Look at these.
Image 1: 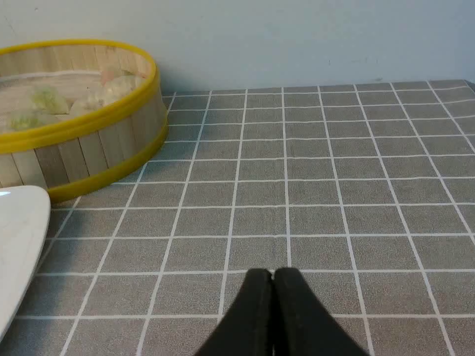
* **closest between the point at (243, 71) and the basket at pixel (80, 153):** basket at pixel (80, 153)
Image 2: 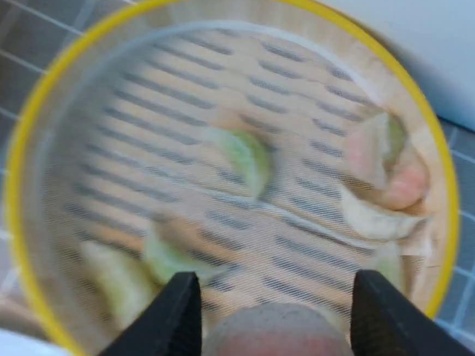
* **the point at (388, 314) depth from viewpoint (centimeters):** 9.2
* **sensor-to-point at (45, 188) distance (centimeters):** 32.9
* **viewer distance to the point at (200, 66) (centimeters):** 33.8
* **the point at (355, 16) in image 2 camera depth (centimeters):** 30.8
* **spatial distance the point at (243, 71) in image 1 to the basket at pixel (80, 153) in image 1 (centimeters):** 27.2
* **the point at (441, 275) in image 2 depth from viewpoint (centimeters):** 29.3
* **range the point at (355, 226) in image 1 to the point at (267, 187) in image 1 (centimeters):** 9.0
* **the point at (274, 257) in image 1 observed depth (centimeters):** 33.6
